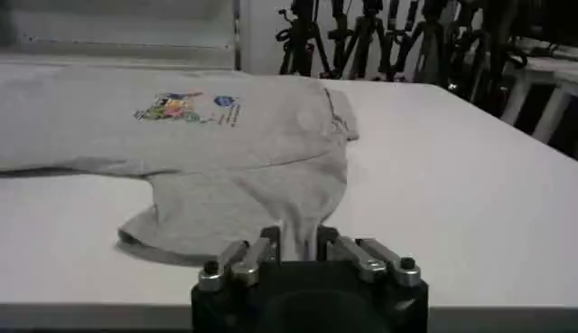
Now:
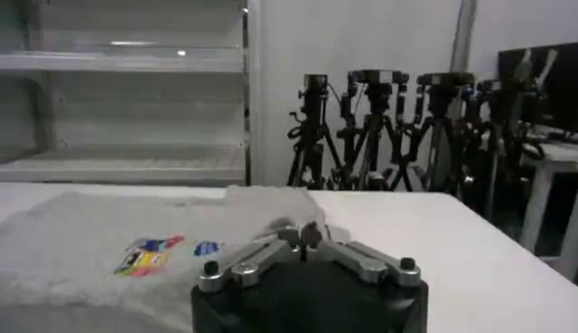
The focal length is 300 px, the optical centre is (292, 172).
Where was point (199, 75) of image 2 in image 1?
out of view
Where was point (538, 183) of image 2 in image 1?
[515, 94]
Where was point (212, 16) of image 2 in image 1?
out of view
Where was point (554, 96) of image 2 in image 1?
[549, 4]
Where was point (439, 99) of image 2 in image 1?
[434, 3]
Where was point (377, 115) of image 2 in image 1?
[369, 18]
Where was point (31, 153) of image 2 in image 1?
out of view
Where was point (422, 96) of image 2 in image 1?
[416, 0]
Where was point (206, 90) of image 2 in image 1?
out of view
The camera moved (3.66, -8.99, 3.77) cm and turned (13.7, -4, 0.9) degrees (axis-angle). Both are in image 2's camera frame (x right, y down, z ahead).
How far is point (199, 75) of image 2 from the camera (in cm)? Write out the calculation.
Same point in image 1: out of view, so can't triangulate
Depth: about 132.2 cm
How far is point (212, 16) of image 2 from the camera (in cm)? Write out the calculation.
Same point in image 1: out of view, so can't triangulate
Depth: about 130.3 cm
